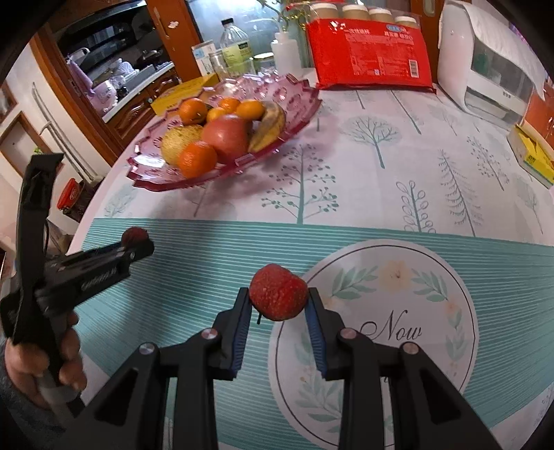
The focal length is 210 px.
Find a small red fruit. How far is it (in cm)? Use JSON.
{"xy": [277, 293], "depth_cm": 10.1}
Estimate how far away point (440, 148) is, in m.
0.230
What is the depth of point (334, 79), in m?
0.315
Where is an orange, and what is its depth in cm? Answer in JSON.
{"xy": [199, 156], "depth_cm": 19.7}
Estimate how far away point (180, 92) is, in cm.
40.4
